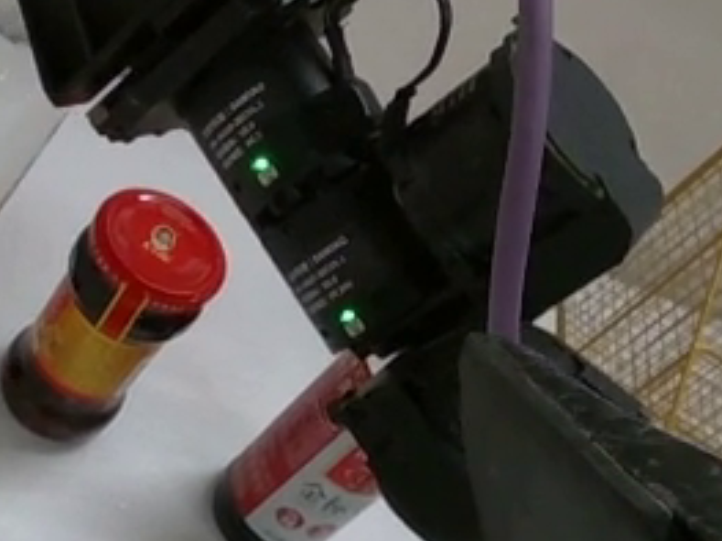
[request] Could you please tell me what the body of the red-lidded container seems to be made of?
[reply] It seems to be made of glass.
[request] gripper aperture needed for the red-lidded jar near [119, 300]? Report lengths in centimeters. Tell me briefly.
[reply] Edge to edge, the red-lidded jar near [119, 300] spans 5.4 cm.
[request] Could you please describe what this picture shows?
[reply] A black robotic gripper with two green indicator lights is over a white surface, near a jar with a red lid and a bottle-like container with a red and white label.
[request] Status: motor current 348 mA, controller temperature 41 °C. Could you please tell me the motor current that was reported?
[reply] The reported motor current is 348 mA.
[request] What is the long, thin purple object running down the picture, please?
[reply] A cable or tube
